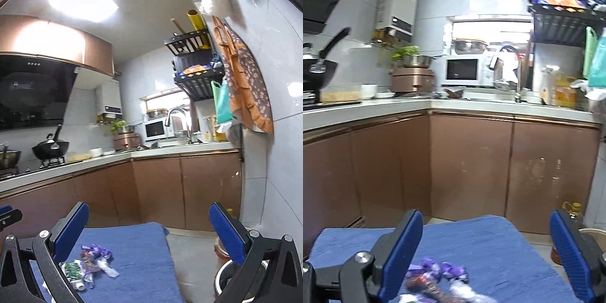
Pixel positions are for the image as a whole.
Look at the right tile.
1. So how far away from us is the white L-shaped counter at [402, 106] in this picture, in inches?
36.9
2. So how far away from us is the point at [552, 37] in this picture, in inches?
50.8
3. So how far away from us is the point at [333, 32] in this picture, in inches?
42.1
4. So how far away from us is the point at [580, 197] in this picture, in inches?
41.7
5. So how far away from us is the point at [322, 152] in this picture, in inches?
22.6
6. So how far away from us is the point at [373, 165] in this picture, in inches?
32.2
